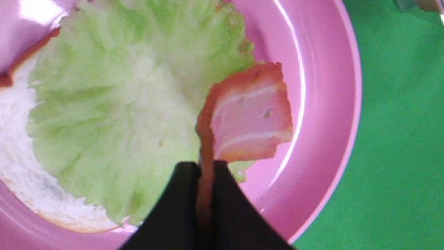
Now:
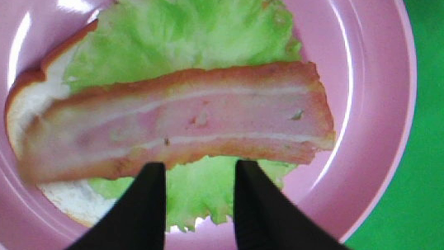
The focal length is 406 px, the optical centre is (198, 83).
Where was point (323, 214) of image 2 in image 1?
[284, 206]
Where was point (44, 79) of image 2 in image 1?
[10, 84]
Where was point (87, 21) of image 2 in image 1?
[50, 28]
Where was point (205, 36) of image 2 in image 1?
[164, 39]
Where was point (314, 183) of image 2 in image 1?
[274, 176]
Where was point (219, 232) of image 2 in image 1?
hidden
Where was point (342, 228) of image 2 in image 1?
[301, 216]
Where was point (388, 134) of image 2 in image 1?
[338, 125]
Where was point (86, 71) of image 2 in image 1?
[50, 75]
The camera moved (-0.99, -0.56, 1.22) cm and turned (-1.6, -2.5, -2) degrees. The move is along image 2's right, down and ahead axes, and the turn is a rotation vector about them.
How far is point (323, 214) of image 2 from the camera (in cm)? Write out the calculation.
Same point in image 1: (284, 206)
Lens distortion: small
Corrected for the turn = (284, 206) rotated by (1.6, 2.5, 2) degrees = (298, 198)
Parallax in x = 298 - 323 = -25 px
Pixels from centre = 298 - 198 = 100 px
Depth = (focal length * move right - pixels from centre * move ahead) / parallax = (406 * (-0.99) - 100 * 1.22) / (-25) = (-401.94 - 122) / (-25) = -523.94 / (-25) = 21.0 cm
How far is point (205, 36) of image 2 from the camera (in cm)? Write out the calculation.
Same point in image 1: (164, 39)
Lens distortion: small
Corrected for the turn = (164, 39) rotated by (1.6, 2.5, 2) degrees = (183, 27)
Parallax in x = 183 - 205 = -22 px
Pixels from centre = 183 - 198 = -15 px
Depth = (focal length * move right - pixels from centre * move ahead) / parallax = (406 * (-0.99) - (-15) * 1.22) / (-22) = (-401.94 - (-18.3)) / (-22) = -383.64 / (-22) = 17.4 cm
